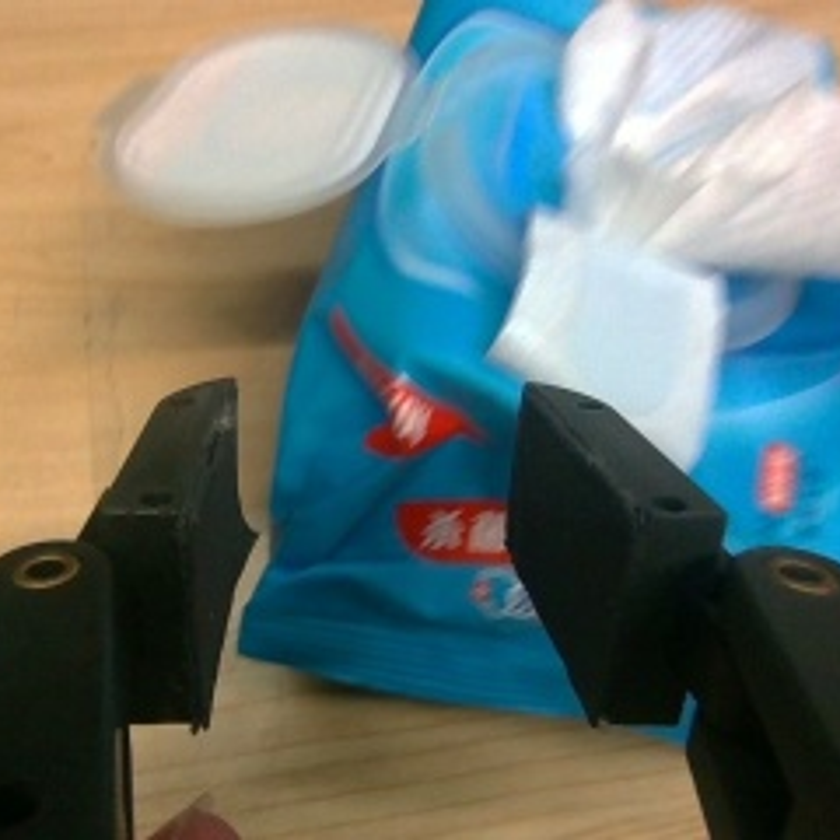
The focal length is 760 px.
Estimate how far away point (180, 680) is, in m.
0.079
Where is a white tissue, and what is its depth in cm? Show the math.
Location: (614, 327)
Endpoints: (516, 300), (712, 376)
Size in pixels = sqrt((712 - 516)**2 + (376 - 300)**2) = 210 px
True size ~ 3.5 cm
Distance from the camera = focal length * true size / size in pixels = 760 * 3.5 / 210 = 12.7 cm
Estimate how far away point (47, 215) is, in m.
0.254
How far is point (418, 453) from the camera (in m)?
0.136
